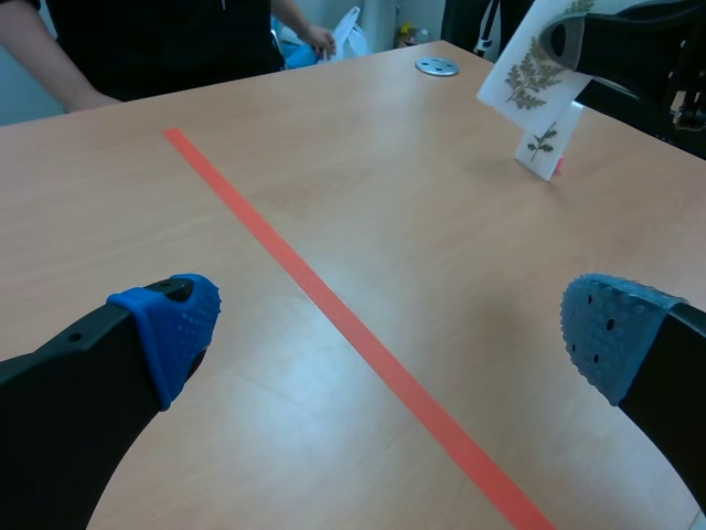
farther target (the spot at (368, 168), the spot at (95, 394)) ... spot at (368, 168)
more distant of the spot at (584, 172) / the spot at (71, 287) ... spot at (584, 172)
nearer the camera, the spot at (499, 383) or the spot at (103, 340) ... spot at (103, 340)
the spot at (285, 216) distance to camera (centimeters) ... 40.7
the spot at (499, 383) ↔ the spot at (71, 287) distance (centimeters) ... 33.0
